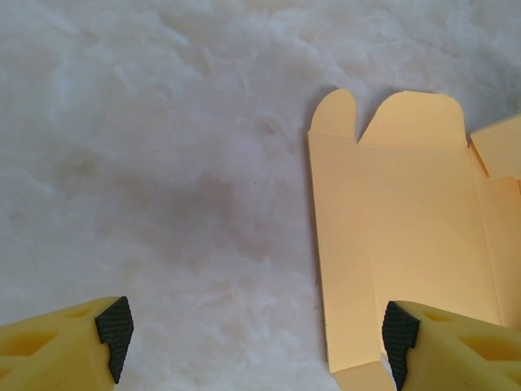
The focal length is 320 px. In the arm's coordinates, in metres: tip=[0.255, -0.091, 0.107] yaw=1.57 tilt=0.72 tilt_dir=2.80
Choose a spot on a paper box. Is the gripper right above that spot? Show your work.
Paper box: at (417, 226)
Where the gripper would land: (210, 292)
Error right in the image ≈ 0.144 m
Error up in the image ≈ 0.043 m
Image right, in the arm's axes = (cos(yaw), sin(yaw)) = (cos(1.57), sin(1.57)) = (0.001, 1.000)
Image up, in the arm's axes = (-sin(yaw), cos(yaw)) = (-1.000, 0.001)
Move = error right × image right + error up × image up = 0.144 × (0.001, 1.000) + 0.043 × (-1.000, 0.001) = (-0.043, 0.144) m
Target = tip + move = (0.255, -0.091) + (-0.043, 0.144) = (0.212, 0.053) m
Length of the move = √((-0.043)² + 0.144²) = 0.150 m
Lined up (within 0.02 m)? 0.150 ≥ 0.02, so no
